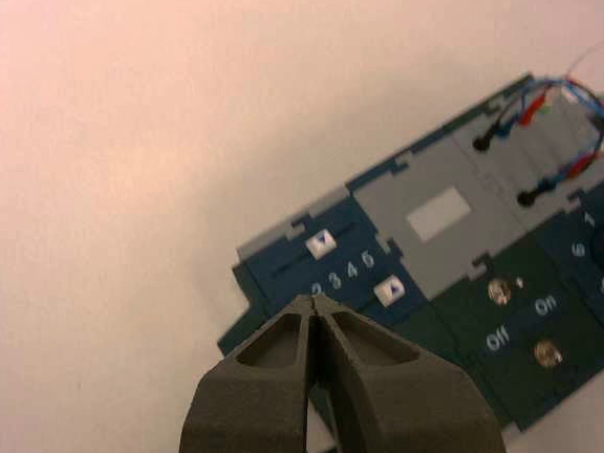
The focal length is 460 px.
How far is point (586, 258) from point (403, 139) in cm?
19.8

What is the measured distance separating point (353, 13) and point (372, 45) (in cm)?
4.6

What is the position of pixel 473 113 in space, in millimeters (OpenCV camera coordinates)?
(142, -94, 384)

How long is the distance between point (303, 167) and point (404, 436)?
395 millimetres

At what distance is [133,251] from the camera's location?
0.417m

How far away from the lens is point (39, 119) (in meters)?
0.448

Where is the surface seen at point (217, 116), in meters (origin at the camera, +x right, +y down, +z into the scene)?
(-0.086, -0.112, 0.462)

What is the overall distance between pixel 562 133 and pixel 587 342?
169 mm

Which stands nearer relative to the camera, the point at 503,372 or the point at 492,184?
the point at 503,372

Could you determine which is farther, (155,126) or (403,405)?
(155,126)

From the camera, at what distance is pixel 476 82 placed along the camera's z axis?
491 mm

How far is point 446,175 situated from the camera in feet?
1.203

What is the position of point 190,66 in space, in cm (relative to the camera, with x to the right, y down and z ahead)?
(-11.8, -16.9, 47.6)

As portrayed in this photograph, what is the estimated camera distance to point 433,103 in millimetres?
482

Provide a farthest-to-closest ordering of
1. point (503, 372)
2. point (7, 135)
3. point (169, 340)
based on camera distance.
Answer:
point (7, 135)
point (169, 340)
point (503, 372)

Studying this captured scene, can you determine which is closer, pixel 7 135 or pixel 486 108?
pixel 486 108

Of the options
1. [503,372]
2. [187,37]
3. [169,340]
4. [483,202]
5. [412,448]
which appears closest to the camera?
[412,448]

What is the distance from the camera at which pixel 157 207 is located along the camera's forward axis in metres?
0.432

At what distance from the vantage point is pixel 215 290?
412 millimetres

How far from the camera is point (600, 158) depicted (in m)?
0.380

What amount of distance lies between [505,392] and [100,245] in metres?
0.359

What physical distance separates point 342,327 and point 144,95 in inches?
16.69

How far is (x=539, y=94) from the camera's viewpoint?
38.8 centimetres
